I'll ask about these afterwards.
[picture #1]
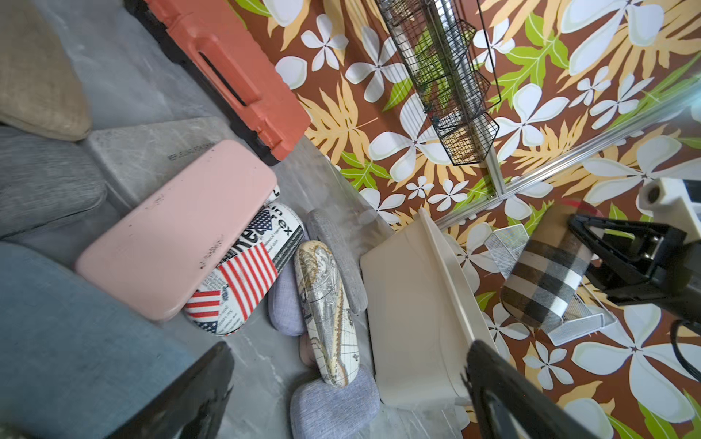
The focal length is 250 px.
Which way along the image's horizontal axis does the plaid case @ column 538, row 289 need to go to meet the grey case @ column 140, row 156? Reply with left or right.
left
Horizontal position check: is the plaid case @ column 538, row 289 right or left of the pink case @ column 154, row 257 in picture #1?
right
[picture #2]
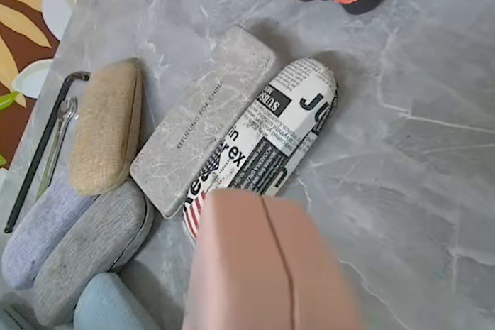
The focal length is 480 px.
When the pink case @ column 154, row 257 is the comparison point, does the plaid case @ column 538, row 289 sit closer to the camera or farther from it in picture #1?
farther
